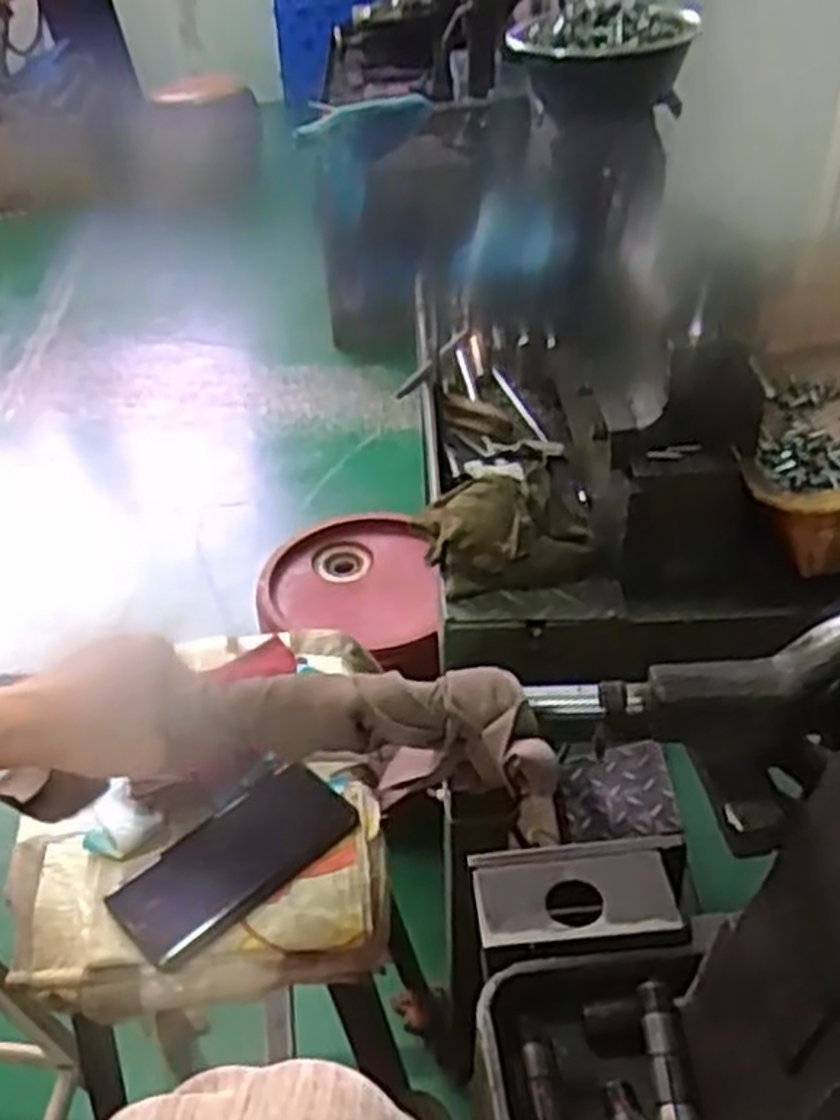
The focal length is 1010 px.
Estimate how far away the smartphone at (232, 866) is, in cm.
66.4
